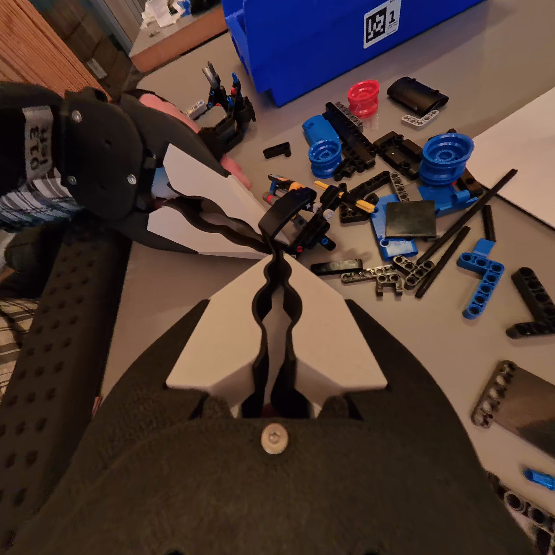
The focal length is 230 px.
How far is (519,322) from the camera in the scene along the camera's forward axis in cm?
13.6

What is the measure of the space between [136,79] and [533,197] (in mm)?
4247

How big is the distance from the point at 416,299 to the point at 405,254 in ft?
0.108

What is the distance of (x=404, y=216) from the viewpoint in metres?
0.175

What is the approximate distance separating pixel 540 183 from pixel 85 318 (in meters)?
0.385

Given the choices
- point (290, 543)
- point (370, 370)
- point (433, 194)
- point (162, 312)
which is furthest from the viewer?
point (162, 312)

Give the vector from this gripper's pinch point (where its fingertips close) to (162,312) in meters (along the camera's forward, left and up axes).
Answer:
(0.071, 0.110, -0.048)

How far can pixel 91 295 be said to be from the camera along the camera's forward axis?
9.23 inches

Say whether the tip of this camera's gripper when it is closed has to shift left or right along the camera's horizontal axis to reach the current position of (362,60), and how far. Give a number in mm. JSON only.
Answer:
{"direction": "right", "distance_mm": 104}

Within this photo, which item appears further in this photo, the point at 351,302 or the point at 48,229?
the point at 48,229

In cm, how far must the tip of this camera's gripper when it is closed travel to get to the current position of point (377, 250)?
8.3

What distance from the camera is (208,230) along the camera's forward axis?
173 mm

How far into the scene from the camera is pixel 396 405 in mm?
59

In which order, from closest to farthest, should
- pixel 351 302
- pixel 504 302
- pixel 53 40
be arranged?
pixel 351 302 → pixel 504 302 → pixel 53 40

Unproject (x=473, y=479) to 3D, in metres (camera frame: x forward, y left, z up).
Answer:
(0.047, -0.040, -0.041)

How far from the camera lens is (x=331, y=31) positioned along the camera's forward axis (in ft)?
0.822

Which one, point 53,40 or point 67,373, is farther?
point 53,40

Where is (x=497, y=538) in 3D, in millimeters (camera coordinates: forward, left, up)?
(40, -37, -44)

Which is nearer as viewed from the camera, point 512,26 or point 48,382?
point 48,382

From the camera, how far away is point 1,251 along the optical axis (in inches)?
49.59

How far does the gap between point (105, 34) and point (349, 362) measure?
15.762 ft

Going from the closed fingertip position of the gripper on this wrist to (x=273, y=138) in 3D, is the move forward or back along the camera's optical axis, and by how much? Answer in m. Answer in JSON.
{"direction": "forward", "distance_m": 0.131}

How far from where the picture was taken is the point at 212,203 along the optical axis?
265 millimetres

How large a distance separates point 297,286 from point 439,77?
293 millimetres

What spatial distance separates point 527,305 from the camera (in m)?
0.138

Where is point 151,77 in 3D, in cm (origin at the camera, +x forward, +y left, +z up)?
(51.1, 27.7, 44.0)

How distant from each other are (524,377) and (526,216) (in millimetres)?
108
